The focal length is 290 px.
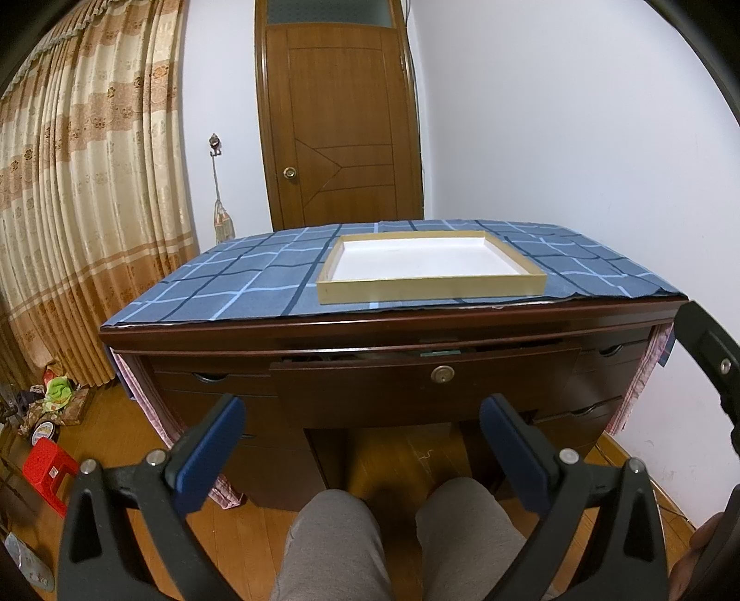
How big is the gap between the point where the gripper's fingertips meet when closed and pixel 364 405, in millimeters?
259

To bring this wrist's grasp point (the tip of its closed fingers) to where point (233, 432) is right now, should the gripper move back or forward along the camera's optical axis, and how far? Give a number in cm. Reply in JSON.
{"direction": "back", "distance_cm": 3.0}

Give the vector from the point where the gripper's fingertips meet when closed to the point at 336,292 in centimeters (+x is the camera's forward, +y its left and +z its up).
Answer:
(21.0, 3.2, 6.2)

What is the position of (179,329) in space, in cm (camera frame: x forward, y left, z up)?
(33.8, 25.7, -2.0)

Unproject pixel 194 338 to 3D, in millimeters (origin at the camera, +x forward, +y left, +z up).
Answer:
(338, 231, -31)

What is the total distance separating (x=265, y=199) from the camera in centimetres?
141.6

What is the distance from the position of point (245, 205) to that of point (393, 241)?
117.7 centimetres

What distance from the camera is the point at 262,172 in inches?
52.72

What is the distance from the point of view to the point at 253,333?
328mm

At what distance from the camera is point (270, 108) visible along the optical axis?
1180 mm

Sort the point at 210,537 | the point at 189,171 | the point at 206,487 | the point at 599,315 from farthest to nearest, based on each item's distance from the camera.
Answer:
1. the point at 189,171
2. the point at 210,537
3. the point at 599,315
4. the point at 206,487

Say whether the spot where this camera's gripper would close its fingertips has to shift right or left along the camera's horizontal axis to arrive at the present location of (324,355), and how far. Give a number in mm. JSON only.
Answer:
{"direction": "left", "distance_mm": 47}

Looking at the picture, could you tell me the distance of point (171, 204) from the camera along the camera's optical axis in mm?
1121

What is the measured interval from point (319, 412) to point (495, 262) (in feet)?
1.233

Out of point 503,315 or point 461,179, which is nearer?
point 503,315

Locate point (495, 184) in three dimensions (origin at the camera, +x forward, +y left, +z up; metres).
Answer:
(1.083, -0.594, 0.588)

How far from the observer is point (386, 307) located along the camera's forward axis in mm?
322

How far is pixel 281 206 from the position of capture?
1459 millimetres

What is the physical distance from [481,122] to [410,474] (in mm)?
1506

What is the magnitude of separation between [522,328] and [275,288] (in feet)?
1.160

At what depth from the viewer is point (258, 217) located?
1442 millimetres

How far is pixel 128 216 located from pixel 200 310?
1309 millimetres

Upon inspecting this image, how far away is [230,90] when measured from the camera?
41.38 inches

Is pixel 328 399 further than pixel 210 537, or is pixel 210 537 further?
pixel 210 537

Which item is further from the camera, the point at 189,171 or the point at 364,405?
the point at 189,171

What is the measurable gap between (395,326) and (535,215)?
3.153 ft

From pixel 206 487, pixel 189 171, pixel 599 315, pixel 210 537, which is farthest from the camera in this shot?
pixel 189 171
